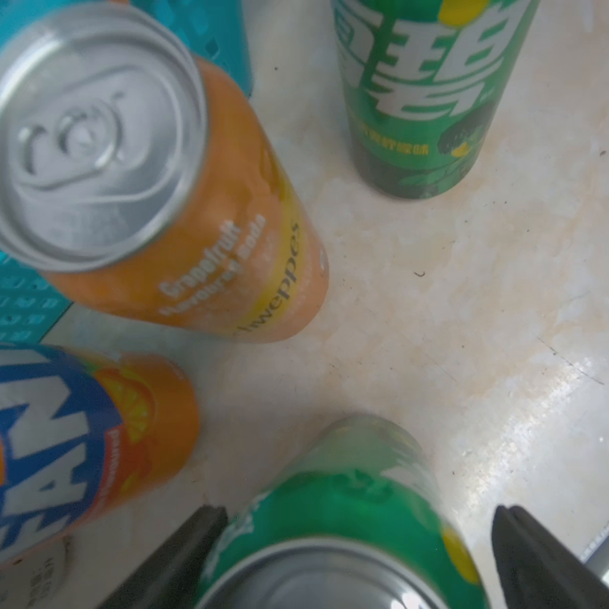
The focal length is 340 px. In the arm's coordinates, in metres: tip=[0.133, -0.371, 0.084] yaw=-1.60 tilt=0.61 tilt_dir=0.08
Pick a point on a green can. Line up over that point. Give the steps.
Green can: pixel (428, 56)
Spot straight below the gripper: (360, 453)
Gap right in the picture ≈ 0.023 m
Gap up in the picture ≈ 0.114 m
Picture right, in the arm's axes = (cos(yaw), sin(yaw)) = (cos(-1.60), sin(-1.60)) = (-0.029, -1.000)
Picture up, in the arm's axes = (-sin(yaw), cos(yaw)) = (1.000, -0.029)
Move = gap right × picture right + gap up × picture up = 0.023 × (-0.029, -1.000) + 0.114 × (1.000, -0.029) = (0.113, -0.026) m
New position = tip + move = (0.133, -0.371) + (0.113, -0.026) = (0.246, -0.397) m
Length of the move = √(0.113² + (-0.026)²) = 0.116 m
Lined up already (within 0.02 m)? 0.116 ≥ 0.02, so no
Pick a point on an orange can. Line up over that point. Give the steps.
Orange can: pixel (127, 182)
Spot straight below the gripper: (360, 453)
Gap right in the picture ≈ -0.038 m
Gap up in the picture ≈ 0.069 m
Picture right, in the arm's axes = (cos(yaw), sin(yaw)) = (cos(-1.60), sin(-1.60)) = (-0.029, -1.000)
Picture up, in the arm's axes = (-sin(yaw), cos(yaw)) = (1.000, -0.029)
Move = gap right × picture right + gap up × picture up = -0.038 × (-0.029, -1.000) + 0.069 × (1.000, -0.029) = (0.070, 0.036) m
New position = tip + move = (0.133, -0.371) + (0.070, 0.036) = (0.203, -0.335) m
Length of the move = √(0.070² + 0.036²) = 0.079 m
Lined up already (within 0.02 m)? 0.079 ≥ 0.02, so no
